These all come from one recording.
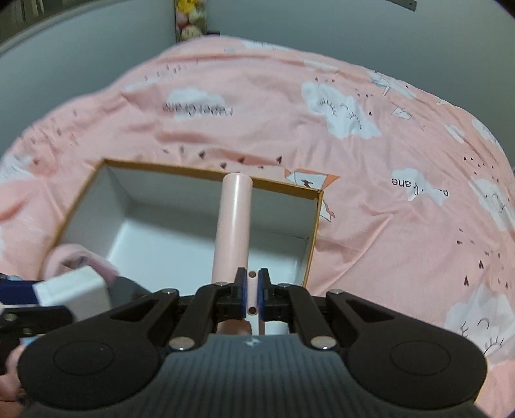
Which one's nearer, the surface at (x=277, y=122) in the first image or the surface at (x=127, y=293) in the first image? the surface at (x=127, y=293) in the first image
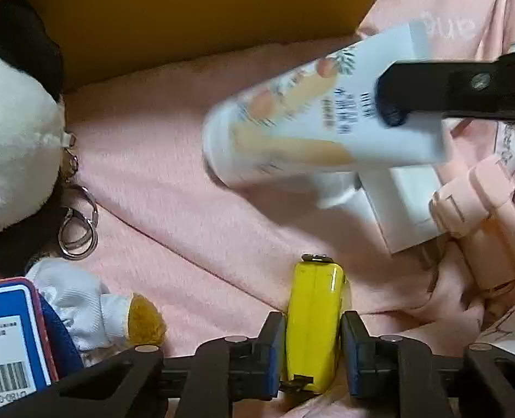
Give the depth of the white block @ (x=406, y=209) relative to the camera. 20.4 cm
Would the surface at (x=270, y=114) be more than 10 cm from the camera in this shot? yes
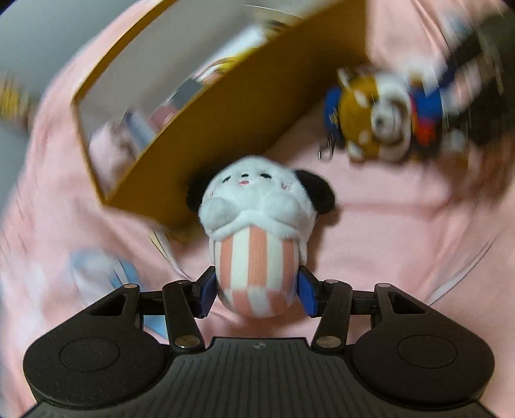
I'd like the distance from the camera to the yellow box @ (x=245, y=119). 17.4 cm
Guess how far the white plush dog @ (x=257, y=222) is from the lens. 12.1 cm
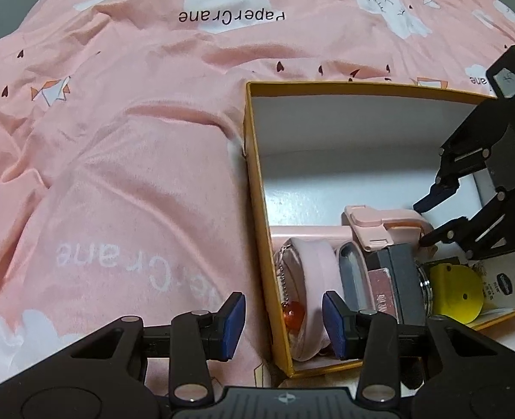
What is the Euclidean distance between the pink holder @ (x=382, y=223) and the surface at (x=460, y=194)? 15.7 cm
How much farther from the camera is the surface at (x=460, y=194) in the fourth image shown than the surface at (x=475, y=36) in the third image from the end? 4.4 cm
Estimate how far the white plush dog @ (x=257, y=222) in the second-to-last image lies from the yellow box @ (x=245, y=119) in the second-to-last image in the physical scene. 9.5 cm
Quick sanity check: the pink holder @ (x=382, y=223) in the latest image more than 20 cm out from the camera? yes
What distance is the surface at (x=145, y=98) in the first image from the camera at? 49.5 cm
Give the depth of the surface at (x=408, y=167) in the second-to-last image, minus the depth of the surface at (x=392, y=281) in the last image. -2.8 cm
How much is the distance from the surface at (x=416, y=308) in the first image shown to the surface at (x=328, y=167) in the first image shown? 27.2 cm
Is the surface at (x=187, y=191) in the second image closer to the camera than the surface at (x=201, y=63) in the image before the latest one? yes
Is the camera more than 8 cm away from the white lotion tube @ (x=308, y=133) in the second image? yes
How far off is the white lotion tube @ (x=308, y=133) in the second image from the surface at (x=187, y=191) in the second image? 7.1 cm
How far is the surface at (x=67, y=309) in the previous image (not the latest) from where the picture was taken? 13.6 cm
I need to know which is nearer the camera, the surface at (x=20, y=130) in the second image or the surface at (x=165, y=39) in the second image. the surface at (x=20, y=130) in the second image
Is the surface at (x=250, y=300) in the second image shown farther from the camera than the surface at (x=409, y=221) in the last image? no
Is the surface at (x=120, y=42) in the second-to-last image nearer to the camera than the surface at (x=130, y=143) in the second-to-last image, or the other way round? the surface at (x=130, y=143) in the second-to-last image
